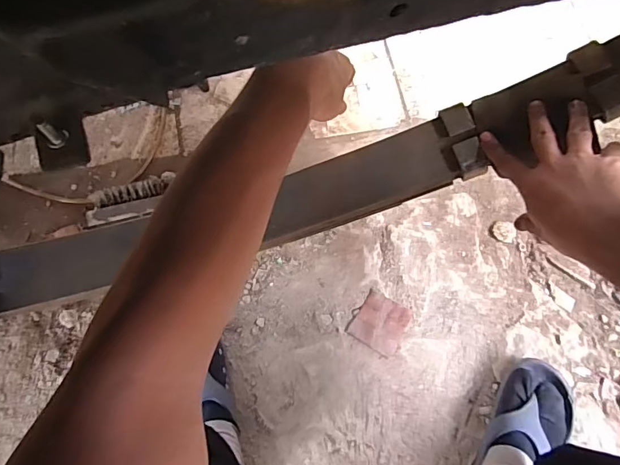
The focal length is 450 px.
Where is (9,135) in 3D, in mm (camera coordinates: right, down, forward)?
(-124, -40, 182)

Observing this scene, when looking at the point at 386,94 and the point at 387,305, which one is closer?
the point at 387,305

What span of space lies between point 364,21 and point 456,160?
0.976 feet

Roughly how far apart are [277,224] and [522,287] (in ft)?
1.516

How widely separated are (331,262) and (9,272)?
0.425m

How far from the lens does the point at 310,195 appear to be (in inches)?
19.06

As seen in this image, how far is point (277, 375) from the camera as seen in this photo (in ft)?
2.157

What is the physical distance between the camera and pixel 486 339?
695 mm

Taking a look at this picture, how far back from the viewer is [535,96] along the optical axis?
1.442 ft

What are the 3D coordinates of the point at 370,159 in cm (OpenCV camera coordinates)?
(6.4, -7.9, 47.6)

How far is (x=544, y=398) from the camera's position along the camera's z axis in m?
0.632

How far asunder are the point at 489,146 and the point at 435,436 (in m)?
0.439

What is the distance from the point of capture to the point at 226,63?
183 millimetres

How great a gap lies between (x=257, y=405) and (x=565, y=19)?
96.6cm

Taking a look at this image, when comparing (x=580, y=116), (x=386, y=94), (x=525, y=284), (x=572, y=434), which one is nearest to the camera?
(x=580, y=116)

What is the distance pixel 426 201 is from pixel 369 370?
29.2 cm

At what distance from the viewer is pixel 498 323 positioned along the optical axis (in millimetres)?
705

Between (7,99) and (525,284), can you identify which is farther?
(525,284)

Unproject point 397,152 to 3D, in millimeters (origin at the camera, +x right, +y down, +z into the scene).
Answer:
(92, -84, 471)

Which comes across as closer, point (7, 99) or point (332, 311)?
point (7, 99)

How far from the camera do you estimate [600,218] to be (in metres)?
0.316

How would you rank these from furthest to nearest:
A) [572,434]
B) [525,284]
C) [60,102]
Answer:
[525,284] → [572,434] → [60,102]

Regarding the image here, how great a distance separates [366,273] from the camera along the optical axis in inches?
27.60
